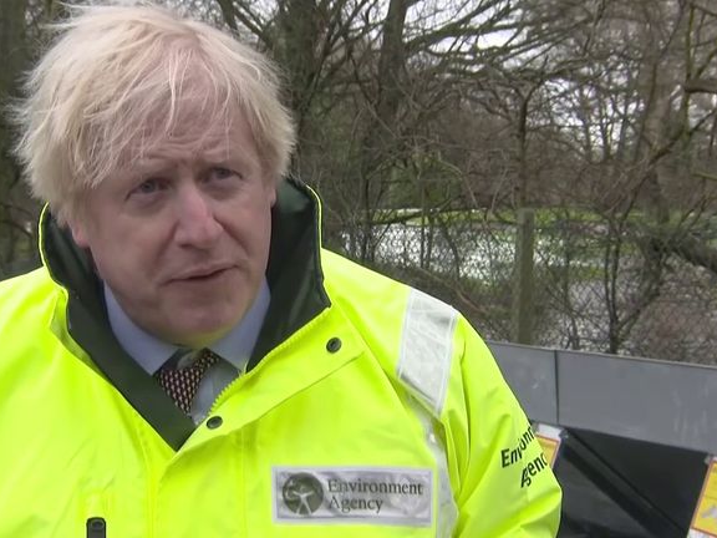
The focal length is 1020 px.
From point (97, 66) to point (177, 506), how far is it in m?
0.63

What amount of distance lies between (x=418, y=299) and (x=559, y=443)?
2.34 meters

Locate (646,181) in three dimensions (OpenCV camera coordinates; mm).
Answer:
(1589, -484, 5693)

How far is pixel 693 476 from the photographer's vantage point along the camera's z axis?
3.65 metres

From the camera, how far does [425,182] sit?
6976 mm

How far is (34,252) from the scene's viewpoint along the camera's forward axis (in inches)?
506

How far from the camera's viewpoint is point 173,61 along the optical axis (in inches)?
57.4

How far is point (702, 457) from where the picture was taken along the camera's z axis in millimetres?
3570

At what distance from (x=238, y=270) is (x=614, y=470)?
2765 millimetres

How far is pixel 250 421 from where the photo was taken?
147 cm

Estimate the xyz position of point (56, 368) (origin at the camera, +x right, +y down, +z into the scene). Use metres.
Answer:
(-0.45, 0.15, 1.53)

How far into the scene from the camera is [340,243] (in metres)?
7.10

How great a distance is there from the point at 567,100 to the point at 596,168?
49.7 inches

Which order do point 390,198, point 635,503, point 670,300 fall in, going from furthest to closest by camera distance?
1. point 390,198
2. point 670,300
3. point 635,503

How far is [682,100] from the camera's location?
665 cm

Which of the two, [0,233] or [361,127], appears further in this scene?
[0,233]

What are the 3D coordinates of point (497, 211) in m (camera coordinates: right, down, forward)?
(0.83, -0.35, 6.18)

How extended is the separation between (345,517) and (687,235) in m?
3.93

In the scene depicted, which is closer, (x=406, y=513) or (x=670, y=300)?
(x=406, y=513)

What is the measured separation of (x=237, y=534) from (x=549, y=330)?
4152 mm

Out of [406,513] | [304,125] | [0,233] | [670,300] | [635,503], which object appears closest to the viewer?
[406,513]

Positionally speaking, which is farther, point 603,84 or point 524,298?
point 603,84

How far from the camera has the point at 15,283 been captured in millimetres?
1753
